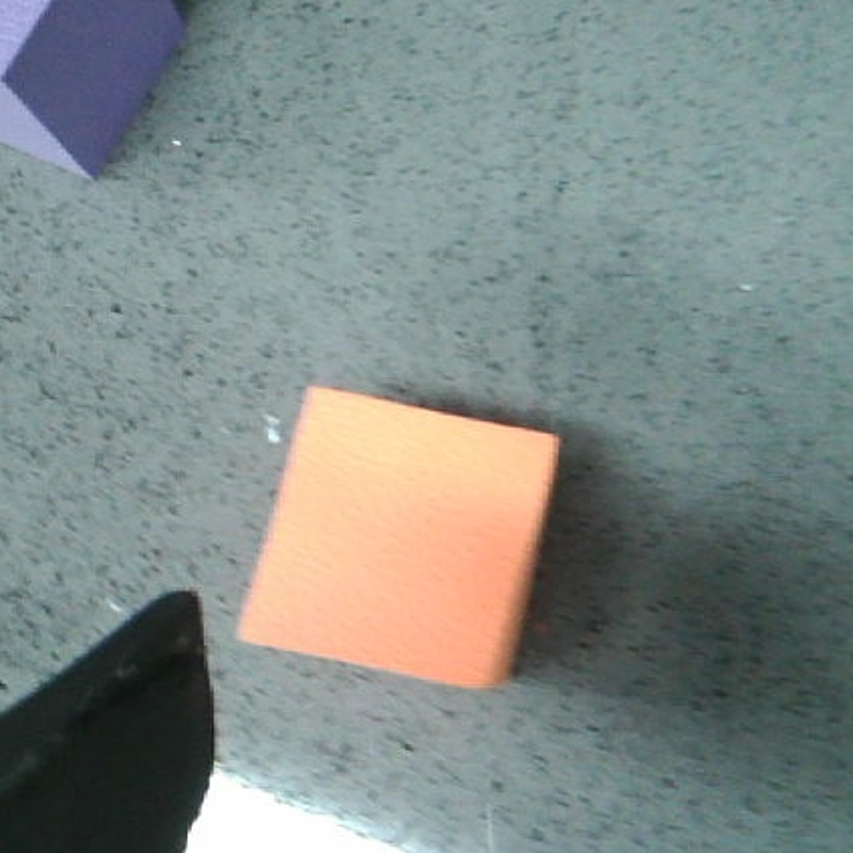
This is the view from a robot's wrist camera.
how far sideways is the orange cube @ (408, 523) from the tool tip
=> Roughly 2.9 cm to the left.
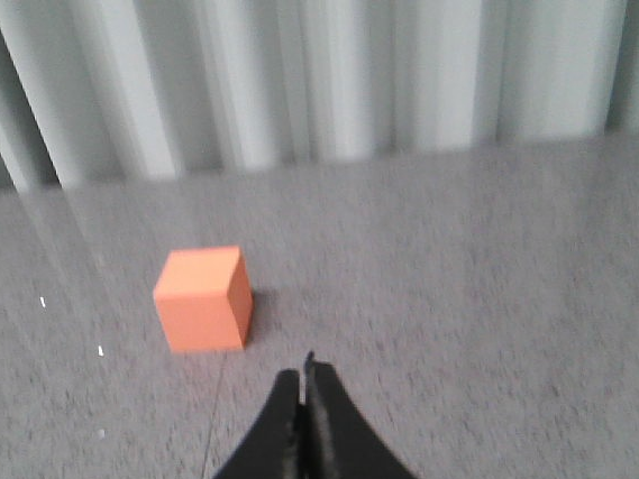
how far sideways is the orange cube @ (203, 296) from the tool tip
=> Roughly 7.6 cm to the left.
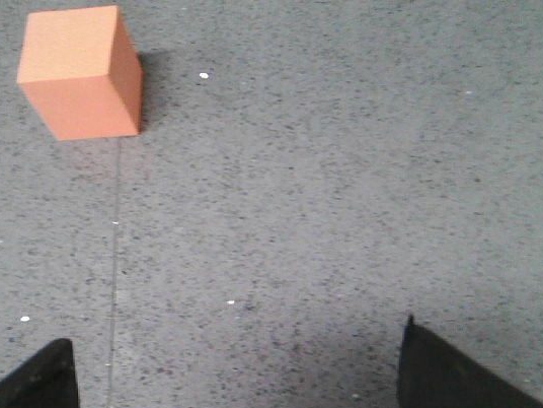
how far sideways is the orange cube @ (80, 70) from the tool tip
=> Roughly 9.7 cm to the left.
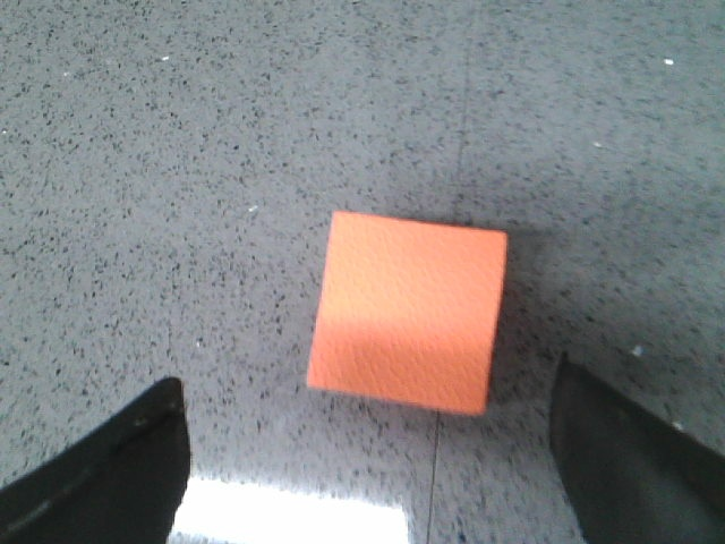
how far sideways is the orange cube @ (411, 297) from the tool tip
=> Roughly 1.4 cm to the right.
